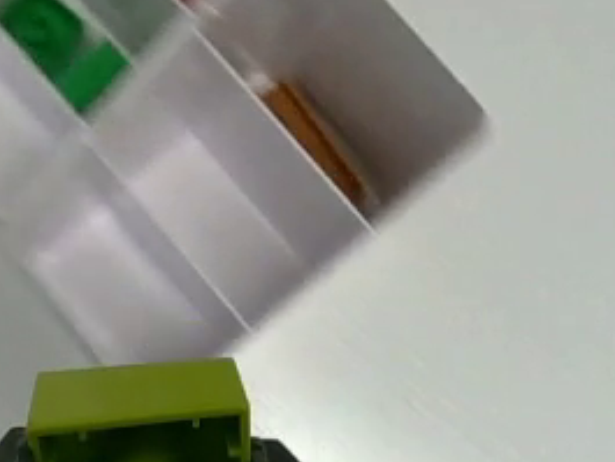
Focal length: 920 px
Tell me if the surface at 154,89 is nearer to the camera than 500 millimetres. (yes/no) yes
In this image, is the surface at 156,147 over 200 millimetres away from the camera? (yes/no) yes
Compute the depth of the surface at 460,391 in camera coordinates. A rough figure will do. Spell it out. four hundred eighteen millimetres
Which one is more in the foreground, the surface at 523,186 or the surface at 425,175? the surface at 425,175
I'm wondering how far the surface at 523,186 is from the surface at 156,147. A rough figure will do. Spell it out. one hundred sixty-nine millimetres
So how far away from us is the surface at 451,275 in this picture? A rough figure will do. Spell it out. four hundred twenty-eight millimetres
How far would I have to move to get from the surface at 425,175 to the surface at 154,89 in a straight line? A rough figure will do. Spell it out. one hundred one millimetres
